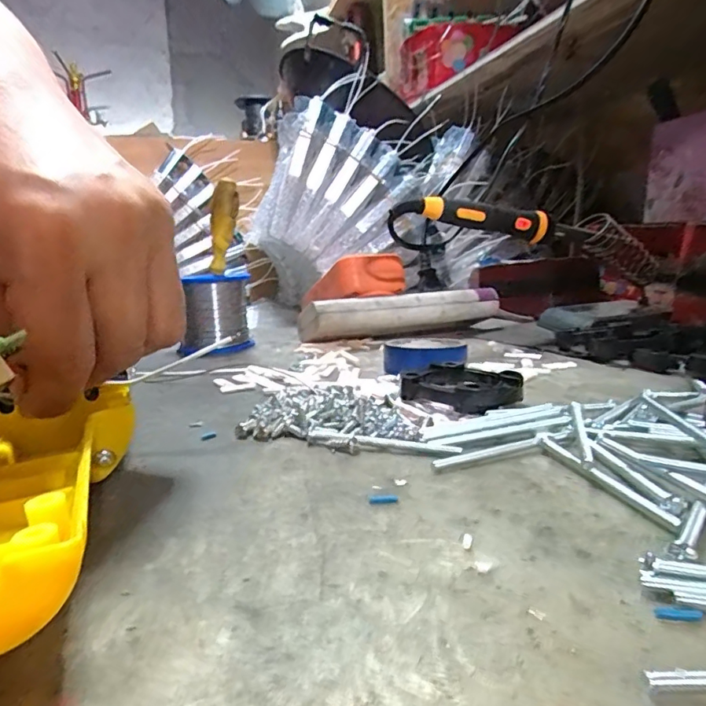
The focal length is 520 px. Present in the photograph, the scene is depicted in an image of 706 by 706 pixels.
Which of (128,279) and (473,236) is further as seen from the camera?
(473,236)

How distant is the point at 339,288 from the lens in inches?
17.63

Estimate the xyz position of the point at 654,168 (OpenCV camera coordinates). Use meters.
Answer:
(0.273, -0.167, 0.472)

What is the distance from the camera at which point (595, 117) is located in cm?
81.6

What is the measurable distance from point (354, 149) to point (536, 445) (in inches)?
18.92

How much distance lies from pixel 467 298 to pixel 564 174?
41.4 centimetres

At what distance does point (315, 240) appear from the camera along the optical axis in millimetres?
560

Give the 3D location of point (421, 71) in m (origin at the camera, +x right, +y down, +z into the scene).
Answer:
(0.102, -0.424, 0.784)

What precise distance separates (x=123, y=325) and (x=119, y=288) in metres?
0.01

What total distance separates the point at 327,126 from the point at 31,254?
1.636ft

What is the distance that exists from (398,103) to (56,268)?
1.969 ft

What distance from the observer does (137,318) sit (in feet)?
0.59

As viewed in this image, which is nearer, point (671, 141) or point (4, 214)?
point (4, 214)

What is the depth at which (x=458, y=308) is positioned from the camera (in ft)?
1.51

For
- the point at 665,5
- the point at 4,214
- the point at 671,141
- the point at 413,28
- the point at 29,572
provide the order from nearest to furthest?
the point at 29,572
the point at 4,214
the point at 671,141
the point at 665,5
the point at 413,28

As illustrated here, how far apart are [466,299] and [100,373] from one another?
34.5 cm

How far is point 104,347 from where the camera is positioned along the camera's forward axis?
0.17 m

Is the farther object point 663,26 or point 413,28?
point 413,28

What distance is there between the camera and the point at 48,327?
154mm

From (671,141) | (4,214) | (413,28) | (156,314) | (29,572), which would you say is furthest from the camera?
(413,28)

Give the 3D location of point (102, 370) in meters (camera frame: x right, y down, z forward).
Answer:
(-0.084, 0.006, 0.176)

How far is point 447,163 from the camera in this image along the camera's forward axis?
0.73m

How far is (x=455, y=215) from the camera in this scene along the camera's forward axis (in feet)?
1.29
